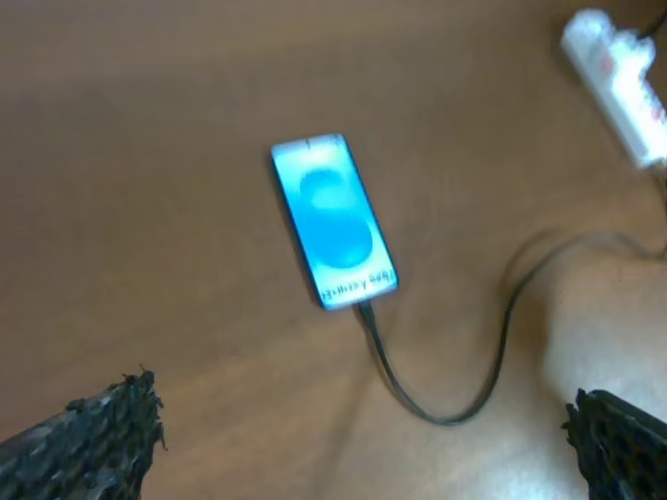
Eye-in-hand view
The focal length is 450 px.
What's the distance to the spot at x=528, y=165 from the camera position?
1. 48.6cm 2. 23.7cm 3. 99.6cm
1.
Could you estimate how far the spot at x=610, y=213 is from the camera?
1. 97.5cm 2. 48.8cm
2.
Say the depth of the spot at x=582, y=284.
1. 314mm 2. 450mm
2.
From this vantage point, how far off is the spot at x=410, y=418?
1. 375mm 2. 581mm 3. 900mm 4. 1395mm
1.
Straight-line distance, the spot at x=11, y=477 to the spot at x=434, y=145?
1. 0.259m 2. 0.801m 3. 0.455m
3.
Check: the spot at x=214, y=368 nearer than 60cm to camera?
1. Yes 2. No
1.
